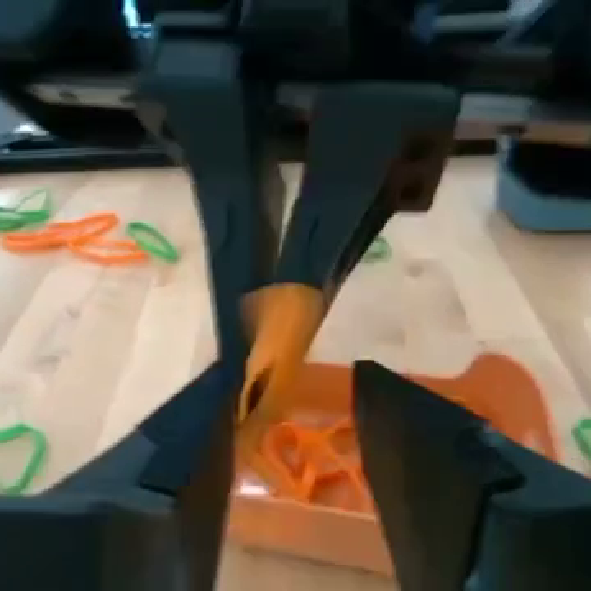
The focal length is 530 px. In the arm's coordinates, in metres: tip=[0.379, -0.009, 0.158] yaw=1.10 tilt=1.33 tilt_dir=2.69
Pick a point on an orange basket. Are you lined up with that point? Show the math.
Orange basket: pixel (325, 531)
Spot straight below the gripper: below the image
Offset right in the image ≈ 0.013 m
Offset up in the image ≈ 0.043 m
Image right, in the arm's axes = (cos(yaw), sin(yaw)) = (cos(1.10), sin(1.10)) = (0.454, 0.891)
Image up, in the arm's axes = (-sin(yaw), cos(yaw)) = (-0.891, 0.454)
Move = offset right × image right + offset up × image up = 0.013 × (0.454, 0.891) + 0.043 × (-0.891, 0.454) = (-0.032, 0.031) m
New position = tip + move = (0.379, -0.009) + (-0.032, 0.031) = (0.347, 0.022) m
Distance to move = √((-0.032)² + 0.031²) = 0.045 m
Lined up (within 0.02 m)? 0.045 ≥ 0.02, so no
